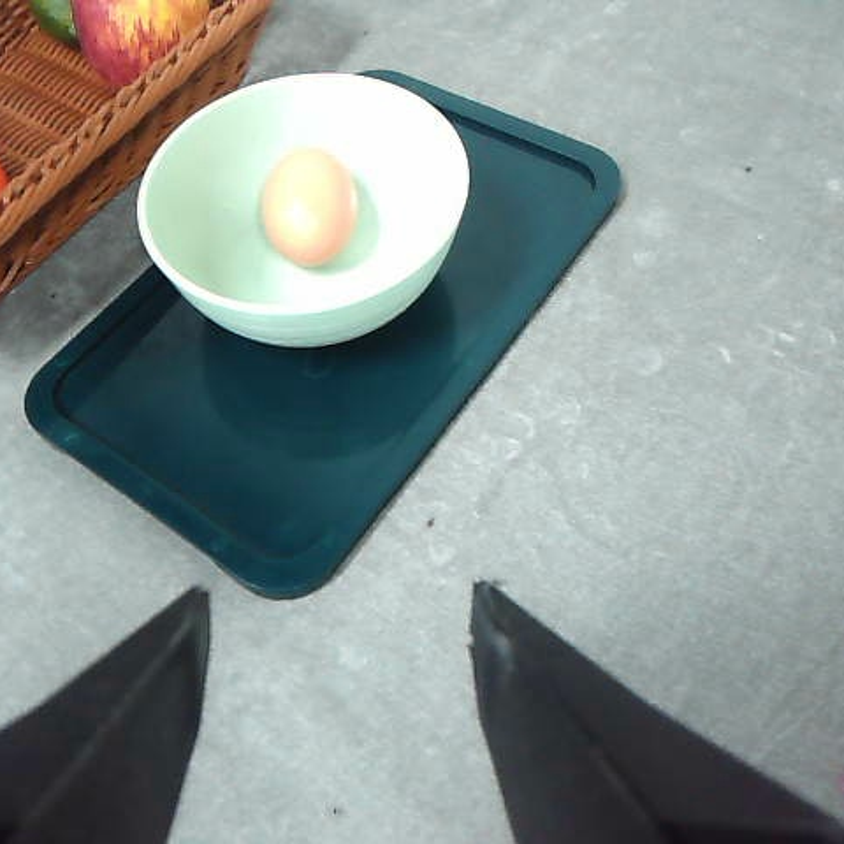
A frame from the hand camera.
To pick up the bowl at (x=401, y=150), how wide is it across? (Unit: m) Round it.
0.13 m

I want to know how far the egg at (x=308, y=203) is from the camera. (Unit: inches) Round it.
14 in

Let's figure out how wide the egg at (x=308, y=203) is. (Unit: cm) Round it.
4 cm

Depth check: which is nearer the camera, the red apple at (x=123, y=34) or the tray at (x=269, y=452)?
the tray

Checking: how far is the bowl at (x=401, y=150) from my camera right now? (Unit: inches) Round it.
14 in

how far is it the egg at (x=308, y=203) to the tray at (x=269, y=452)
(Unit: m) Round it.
0.11 m

